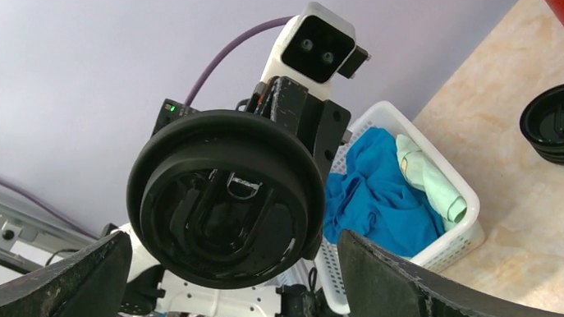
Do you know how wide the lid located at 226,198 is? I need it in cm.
8.0 cm
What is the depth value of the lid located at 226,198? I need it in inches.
5.5 in
